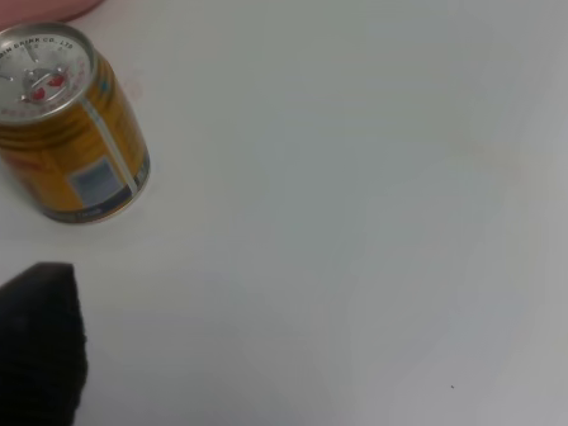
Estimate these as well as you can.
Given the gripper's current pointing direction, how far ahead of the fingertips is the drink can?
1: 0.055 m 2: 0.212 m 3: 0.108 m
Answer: 2
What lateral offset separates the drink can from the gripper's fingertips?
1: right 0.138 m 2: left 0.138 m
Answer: 2
